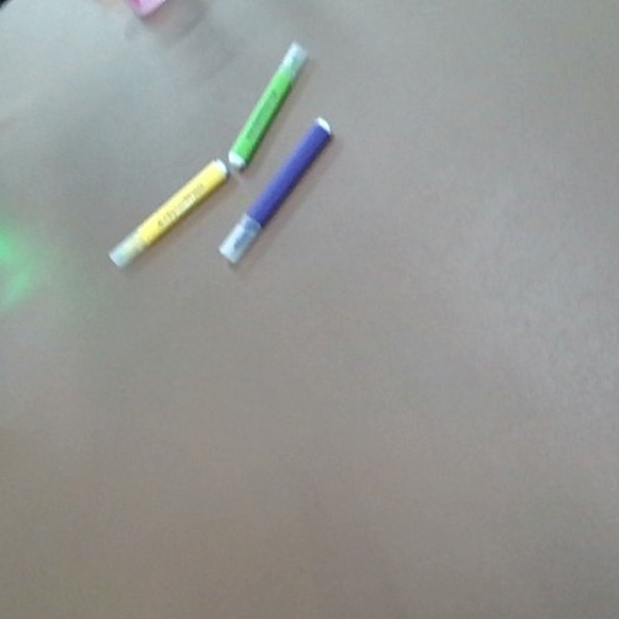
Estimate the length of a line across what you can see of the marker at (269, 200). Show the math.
True size: about 13.3 cm
Opposite edges: (225, 258), (327, 125)
Size in pixels = sqrt((327 - 225)^2 + (258 - 125)^2) = 168 px
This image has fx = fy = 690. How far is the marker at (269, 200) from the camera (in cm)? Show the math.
Distance = focal length * true size / size in pixels = 690 * 13.3 / 168 = 54.6 cm
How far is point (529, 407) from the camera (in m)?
0.336
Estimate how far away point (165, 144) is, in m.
0.691
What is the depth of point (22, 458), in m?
0.557
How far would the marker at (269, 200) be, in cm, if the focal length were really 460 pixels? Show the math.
Distance = focal length * true size / size in pixels = 460 * 13.3 / 168 = 36.4 cm
